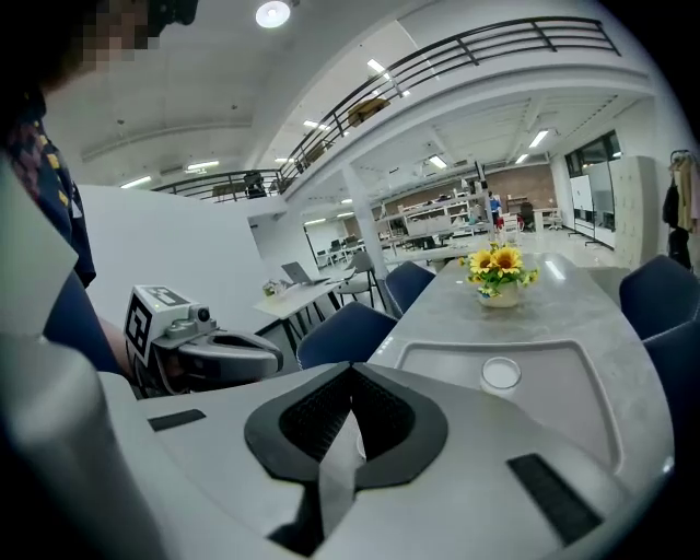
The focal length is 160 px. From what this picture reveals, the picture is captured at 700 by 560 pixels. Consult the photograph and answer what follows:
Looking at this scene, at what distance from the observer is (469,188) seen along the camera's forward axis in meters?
1.877

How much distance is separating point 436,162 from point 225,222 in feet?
15.009

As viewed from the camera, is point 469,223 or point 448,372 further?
point 469,223

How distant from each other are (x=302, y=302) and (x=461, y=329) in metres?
0.905

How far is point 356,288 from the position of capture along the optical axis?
6.583 ft

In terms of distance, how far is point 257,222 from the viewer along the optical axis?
4556 mm

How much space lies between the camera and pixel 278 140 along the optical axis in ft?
15.680

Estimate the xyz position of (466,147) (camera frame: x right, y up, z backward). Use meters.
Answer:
(2.813, 3.325, -2.865)

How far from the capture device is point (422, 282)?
0.838 m

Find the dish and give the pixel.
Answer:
[585, 383]

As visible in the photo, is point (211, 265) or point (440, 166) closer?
point (211, 265)

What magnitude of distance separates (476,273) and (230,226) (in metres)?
2.972

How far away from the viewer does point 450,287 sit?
24.26 inches

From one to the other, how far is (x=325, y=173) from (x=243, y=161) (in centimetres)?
489.2

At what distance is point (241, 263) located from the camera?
2304 mm

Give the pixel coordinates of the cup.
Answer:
(503, 374)

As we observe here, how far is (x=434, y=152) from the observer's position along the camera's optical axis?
122.53 inches

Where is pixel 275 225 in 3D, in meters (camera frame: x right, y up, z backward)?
(-2.533, 1.879, -5.016)

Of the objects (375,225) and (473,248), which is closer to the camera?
(473,248)
